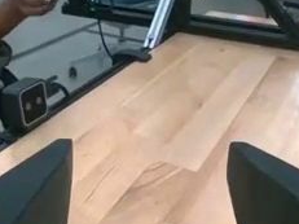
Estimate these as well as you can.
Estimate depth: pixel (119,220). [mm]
367 millimetres
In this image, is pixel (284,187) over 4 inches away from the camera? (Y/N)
N
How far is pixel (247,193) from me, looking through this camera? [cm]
9.7 centimetres
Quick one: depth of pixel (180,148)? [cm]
46.1 centimetres
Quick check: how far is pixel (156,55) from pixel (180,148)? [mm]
280 millimetres
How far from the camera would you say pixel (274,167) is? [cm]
9.0 centimetres
